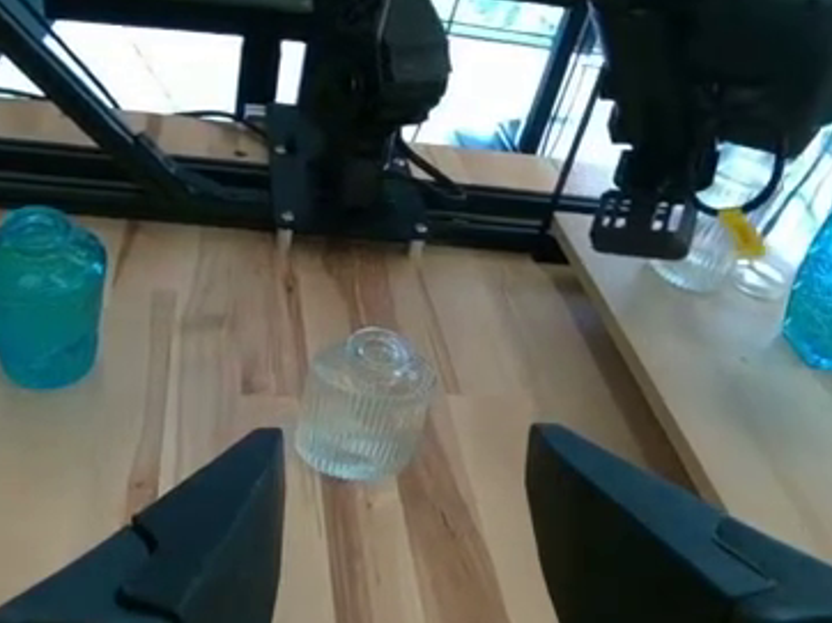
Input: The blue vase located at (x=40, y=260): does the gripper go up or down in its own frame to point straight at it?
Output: Down.
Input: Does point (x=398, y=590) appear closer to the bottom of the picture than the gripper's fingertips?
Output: Yes.
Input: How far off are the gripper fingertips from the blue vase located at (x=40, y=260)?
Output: 32.8 cm.
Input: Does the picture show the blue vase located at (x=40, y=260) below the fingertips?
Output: No.
